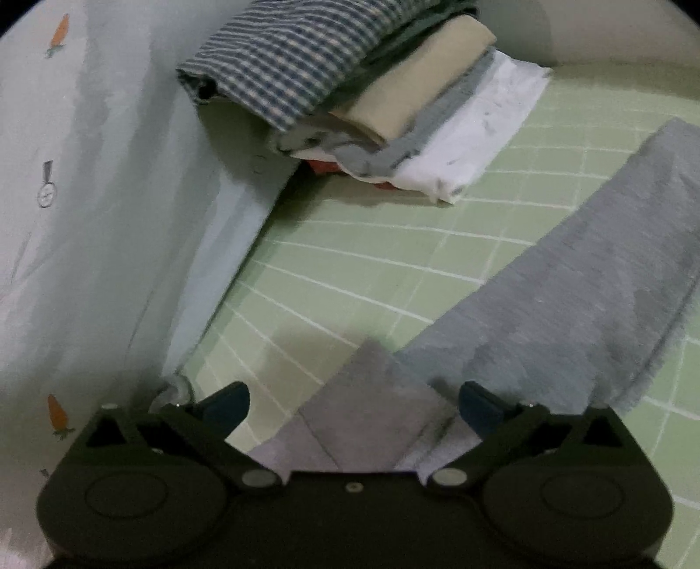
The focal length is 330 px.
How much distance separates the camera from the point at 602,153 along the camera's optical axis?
0.609ft

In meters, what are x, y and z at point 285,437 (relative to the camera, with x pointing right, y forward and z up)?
(-0.057, 0.236, -0.107)

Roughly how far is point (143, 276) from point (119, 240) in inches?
2.24

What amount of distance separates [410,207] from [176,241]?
11.39 inches

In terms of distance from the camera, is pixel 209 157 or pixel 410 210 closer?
pixel 410 210

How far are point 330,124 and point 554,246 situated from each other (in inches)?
9.15

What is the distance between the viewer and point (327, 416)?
0.223 m

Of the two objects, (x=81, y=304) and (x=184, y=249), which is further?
(x=184, y=249)

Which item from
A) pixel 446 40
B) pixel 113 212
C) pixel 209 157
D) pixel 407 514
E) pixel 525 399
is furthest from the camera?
pixel 209 157

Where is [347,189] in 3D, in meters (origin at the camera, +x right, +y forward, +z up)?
(-0.013, 0.401, 0.143)

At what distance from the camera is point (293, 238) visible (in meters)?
0.419

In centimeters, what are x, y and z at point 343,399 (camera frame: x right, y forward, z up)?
(-1.0, 22.3, -7.0)

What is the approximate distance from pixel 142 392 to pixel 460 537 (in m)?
0.448

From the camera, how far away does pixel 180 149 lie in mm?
330

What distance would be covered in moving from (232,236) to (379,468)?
370 millimetres

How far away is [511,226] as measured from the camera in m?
0.213

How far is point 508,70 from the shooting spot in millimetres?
261

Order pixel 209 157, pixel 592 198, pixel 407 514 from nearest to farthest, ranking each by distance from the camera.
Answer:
pixel 407 514 → pixel 592 198 → pixel 209 157

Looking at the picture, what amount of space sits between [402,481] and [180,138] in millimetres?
425

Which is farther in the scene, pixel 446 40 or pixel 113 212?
pixel 113 212

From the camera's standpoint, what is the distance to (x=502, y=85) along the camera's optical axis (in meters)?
0.261

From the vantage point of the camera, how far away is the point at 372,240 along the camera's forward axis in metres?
0.307

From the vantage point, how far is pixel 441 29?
226mm
